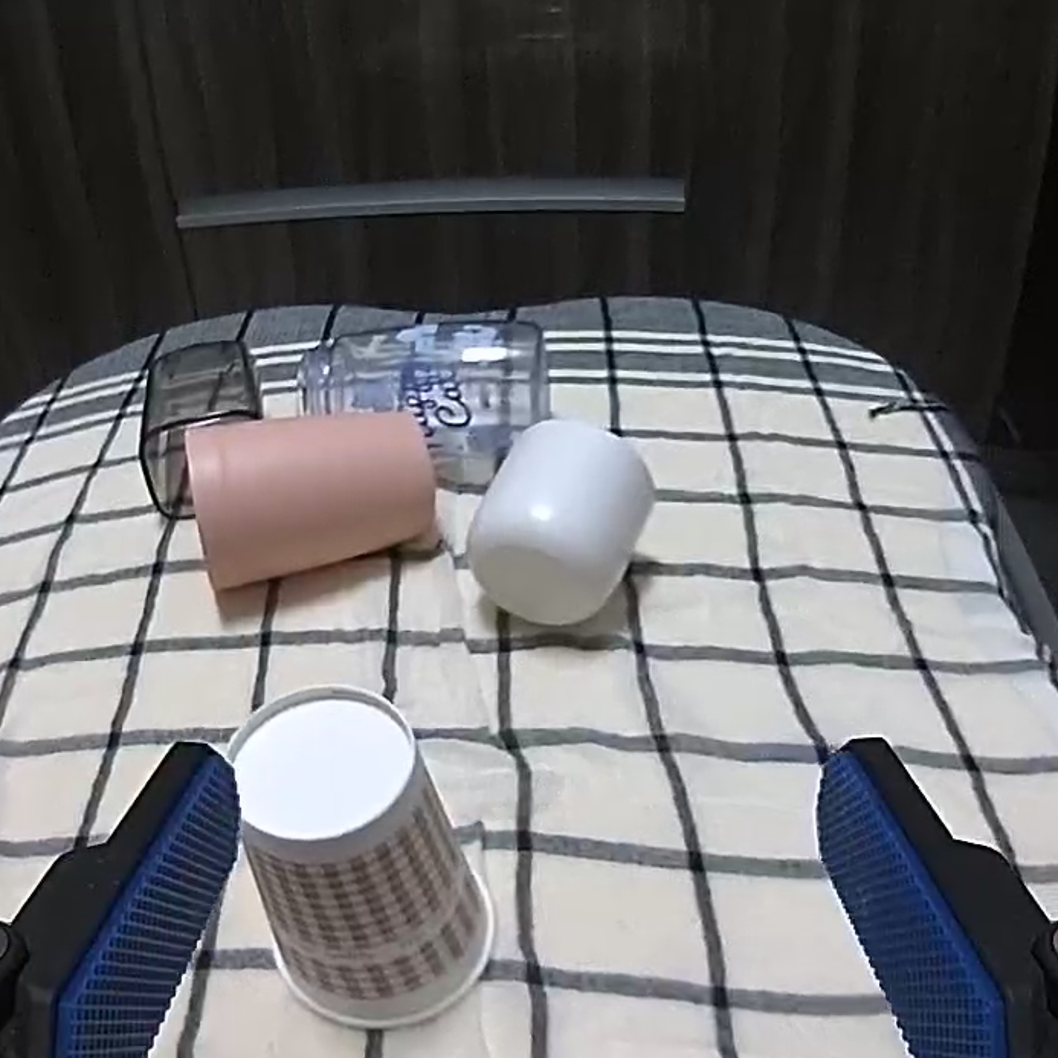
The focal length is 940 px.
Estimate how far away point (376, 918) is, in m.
0.227
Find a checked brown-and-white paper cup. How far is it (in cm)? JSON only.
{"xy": [380, 915], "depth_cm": 22.7}
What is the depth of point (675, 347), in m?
0.573
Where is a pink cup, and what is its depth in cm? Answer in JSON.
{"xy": [287, 495], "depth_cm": 38.6}
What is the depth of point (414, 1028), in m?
0.253
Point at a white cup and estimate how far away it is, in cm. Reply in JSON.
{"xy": [559, 522], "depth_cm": 35.9}
